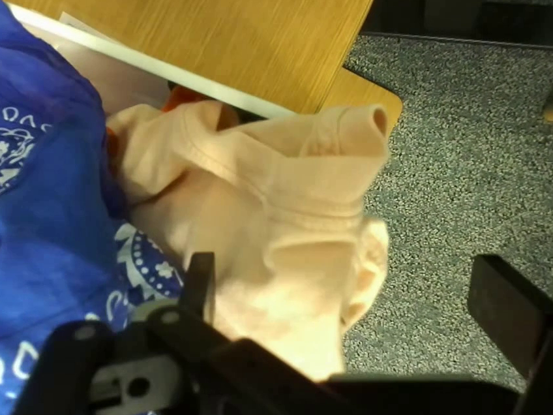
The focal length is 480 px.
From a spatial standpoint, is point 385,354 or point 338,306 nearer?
point 338,306

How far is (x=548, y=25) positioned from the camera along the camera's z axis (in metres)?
0.819

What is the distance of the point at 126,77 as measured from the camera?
323 mm

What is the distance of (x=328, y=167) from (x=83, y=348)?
8.0 cm

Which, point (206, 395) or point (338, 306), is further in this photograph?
point (338, 306)

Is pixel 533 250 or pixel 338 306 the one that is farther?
pixel 533 250

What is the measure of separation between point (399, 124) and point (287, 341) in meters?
0.871

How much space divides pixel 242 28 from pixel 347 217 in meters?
0.242

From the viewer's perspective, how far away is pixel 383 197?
97.9 cm

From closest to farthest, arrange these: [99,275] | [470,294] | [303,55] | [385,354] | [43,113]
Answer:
[99,275] → [470,294] → [43,113] → [303,55] → [385,354]

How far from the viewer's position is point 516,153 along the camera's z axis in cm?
90.6

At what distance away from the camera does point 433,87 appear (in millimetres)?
938

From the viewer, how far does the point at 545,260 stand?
906 mm

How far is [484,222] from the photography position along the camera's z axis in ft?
3.050

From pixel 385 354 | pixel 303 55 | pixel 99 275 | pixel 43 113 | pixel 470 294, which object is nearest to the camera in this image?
pixel 99 275

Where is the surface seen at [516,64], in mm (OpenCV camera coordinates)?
(439, -263, 896)

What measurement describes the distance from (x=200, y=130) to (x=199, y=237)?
44 mm

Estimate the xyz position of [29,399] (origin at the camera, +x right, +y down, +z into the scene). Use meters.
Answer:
(-0.045, 0.035, 0.085)

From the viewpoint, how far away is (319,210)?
5.61 inches

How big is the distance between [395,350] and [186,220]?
0.890m

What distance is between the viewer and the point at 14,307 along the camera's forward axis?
12.8cm

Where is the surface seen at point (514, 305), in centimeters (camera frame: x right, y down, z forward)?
(6.7, 2.7, 13.8)

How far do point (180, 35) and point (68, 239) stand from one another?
26.5 cm
